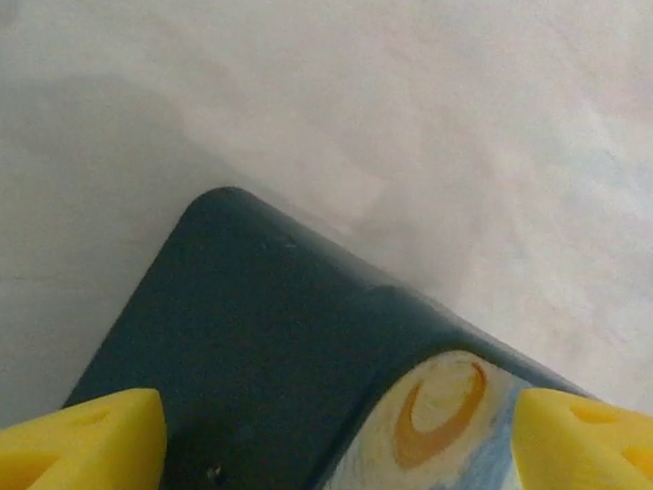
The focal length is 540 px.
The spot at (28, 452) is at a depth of 3 inches.
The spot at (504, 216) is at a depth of 8 inches.
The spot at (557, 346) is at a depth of 11 inches.
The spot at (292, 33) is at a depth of 5 inches.
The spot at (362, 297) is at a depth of 4 inches.
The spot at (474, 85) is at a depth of 7 inches.
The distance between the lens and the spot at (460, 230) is 8 inches.
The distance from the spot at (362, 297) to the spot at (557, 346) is 9 inches.
